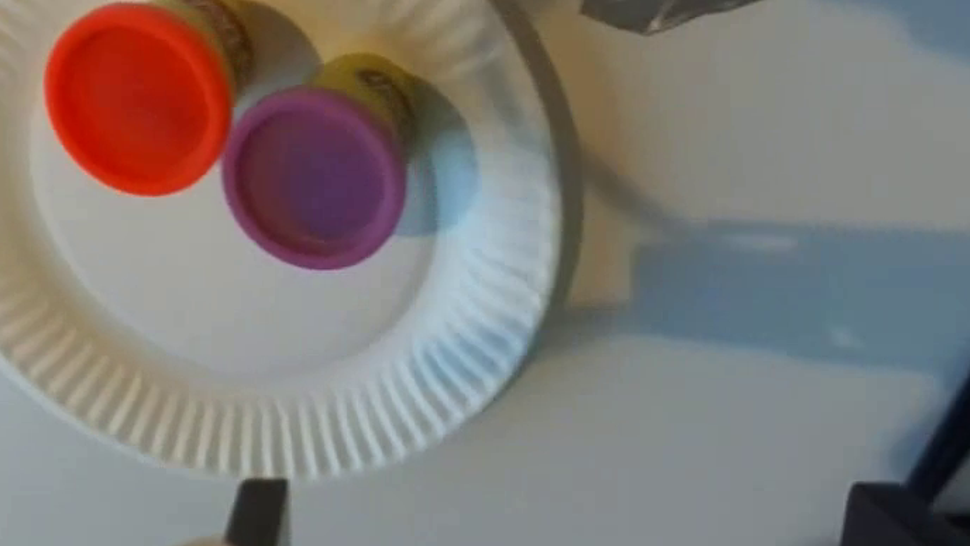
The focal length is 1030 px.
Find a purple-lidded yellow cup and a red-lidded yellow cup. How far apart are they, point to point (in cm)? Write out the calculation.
Purple-lidded yellow cup: pixel (319, 172), depth ≈ 27.5 cm
Red-lidded yellow cup: pixel (141, 95), depth ≈ 27.1 cm
Difference across the image ≈ 5.0 cm
Depth difference = 27.5 - 27.1 = 0.4 cm
Distance = √(difference across the image² + depth difference²) = √(5.0² + 0.4²) = 5.0 cm
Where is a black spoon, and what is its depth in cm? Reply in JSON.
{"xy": [965, 426], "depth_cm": 32.5}
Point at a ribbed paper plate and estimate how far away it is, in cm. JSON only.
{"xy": [258, 436], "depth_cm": 39.1}
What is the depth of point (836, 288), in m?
0.317
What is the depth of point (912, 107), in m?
0.283
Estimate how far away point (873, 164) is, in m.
0.294
